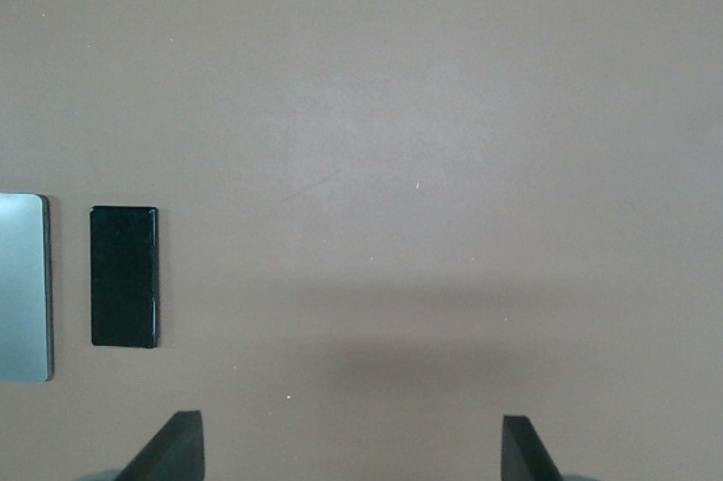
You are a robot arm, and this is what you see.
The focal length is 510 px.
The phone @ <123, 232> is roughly 74 mm across.
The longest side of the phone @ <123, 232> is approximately 154 mm.
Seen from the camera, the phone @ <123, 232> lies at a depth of 550 mm.
